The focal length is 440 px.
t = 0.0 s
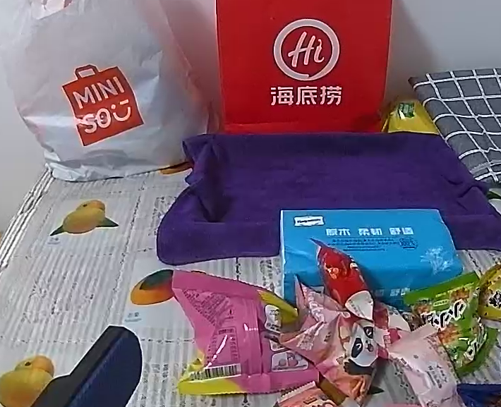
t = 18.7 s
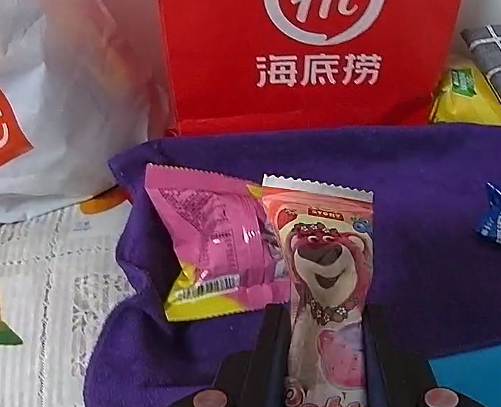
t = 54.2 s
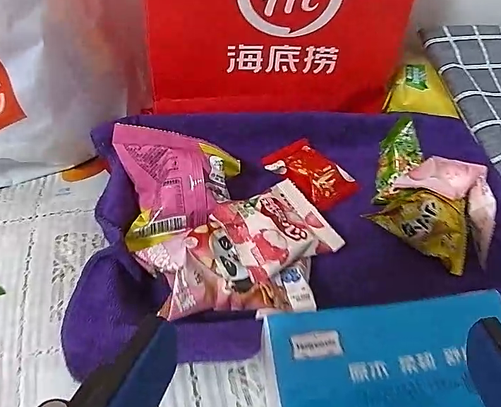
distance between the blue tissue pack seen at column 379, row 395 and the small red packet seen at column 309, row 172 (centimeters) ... 20.0
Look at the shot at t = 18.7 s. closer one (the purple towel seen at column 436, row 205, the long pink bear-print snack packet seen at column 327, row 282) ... long pink bear-print snack packet
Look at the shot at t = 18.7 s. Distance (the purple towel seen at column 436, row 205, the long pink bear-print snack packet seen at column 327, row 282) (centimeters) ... 25.5
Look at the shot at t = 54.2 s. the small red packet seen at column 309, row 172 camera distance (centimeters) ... 35.5
